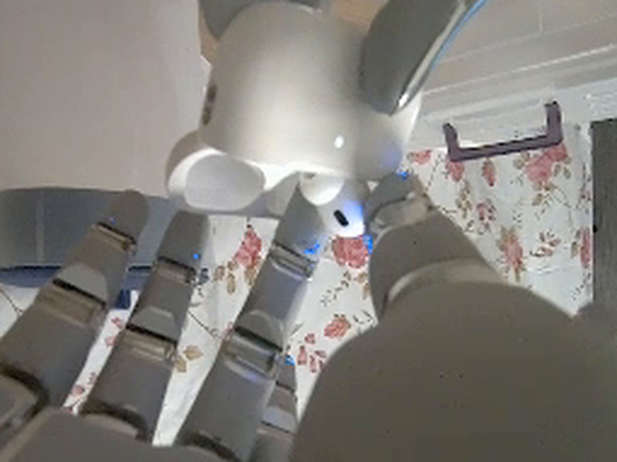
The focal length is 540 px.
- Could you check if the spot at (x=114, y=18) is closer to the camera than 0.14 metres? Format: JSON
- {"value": false}
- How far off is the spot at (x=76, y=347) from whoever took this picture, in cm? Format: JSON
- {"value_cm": 11.4}
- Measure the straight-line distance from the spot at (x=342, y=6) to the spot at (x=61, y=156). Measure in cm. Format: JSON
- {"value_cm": 39.1}
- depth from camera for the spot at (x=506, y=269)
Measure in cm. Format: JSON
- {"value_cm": 109.0}
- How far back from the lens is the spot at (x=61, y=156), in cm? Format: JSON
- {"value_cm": 30.5}
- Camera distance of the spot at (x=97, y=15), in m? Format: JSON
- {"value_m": 0.325}
